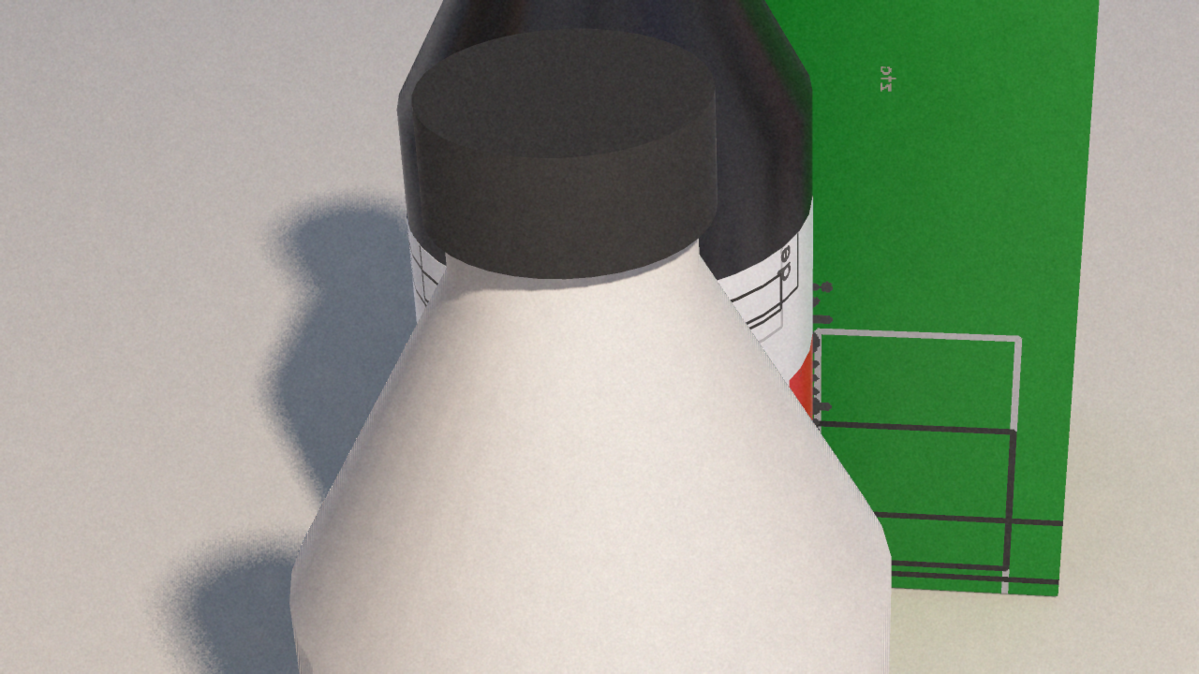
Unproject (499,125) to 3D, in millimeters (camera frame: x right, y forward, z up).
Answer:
(-10, 228, 20)

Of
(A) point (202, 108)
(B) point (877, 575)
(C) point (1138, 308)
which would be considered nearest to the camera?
(B) point (877, 575)

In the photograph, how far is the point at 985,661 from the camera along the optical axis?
0.46 metres

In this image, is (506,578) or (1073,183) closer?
(506,578)

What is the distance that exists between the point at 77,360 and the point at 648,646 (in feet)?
1.17

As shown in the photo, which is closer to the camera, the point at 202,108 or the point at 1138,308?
the point at 1138,308

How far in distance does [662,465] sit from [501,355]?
19mm

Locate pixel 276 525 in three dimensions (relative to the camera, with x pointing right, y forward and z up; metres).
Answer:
(-0.069, 0.504, -0.040)

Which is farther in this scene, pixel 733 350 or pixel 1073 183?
pixel 1073 183

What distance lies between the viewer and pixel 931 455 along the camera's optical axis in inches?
18.02

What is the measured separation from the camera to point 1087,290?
1.884ft

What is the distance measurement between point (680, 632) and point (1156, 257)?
1.236ft

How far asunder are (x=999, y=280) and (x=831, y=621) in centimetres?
20.0

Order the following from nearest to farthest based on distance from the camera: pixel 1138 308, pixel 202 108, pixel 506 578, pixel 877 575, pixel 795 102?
pixel 506 578 → pixel 877 575 → pixel 795 102 → pixel 1138 308 → pixel 202 108

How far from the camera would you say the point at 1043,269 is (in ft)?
1.42

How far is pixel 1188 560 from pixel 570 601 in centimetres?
27.4

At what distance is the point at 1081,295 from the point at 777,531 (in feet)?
1.13

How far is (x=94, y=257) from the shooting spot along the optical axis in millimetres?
610

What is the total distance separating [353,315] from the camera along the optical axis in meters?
0.58

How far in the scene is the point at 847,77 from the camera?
1.376 ft

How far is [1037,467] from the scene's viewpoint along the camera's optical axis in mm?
455

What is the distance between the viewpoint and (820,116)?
424 mm

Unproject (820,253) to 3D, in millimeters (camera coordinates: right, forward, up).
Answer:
(41, 438, 15)
